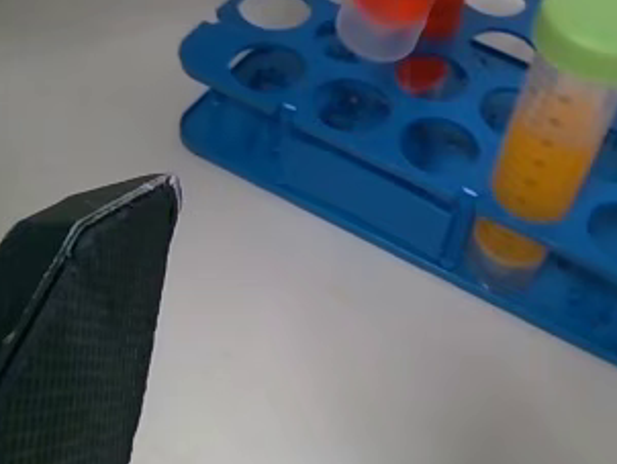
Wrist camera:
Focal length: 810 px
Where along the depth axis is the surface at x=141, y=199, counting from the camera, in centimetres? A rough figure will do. 9
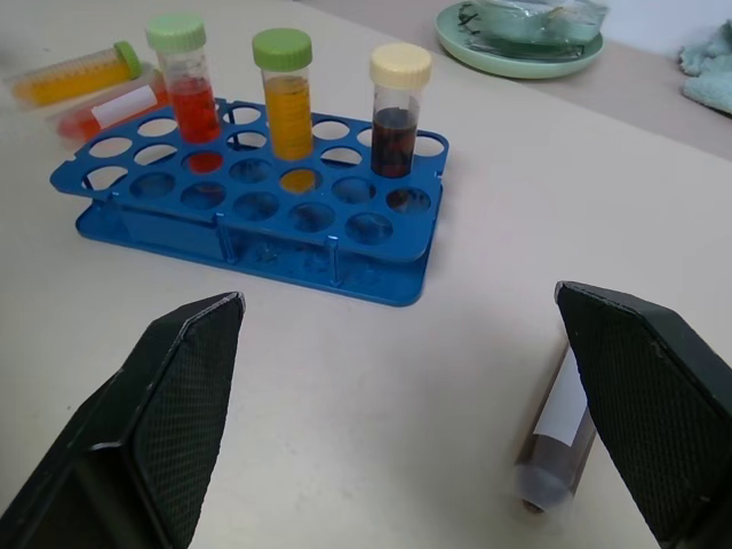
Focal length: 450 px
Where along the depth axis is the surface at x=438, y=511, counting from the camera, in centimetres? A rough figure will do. 20
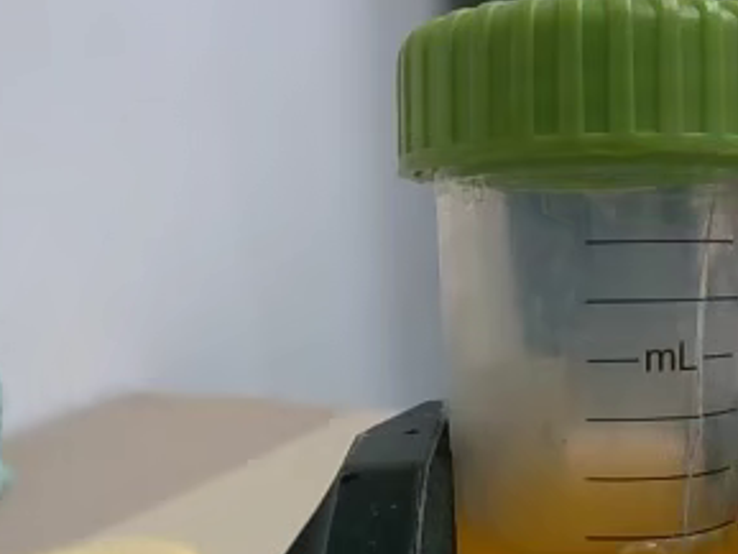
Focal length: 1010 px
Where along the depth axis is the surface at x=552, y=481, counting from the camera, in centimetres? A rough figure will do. 8
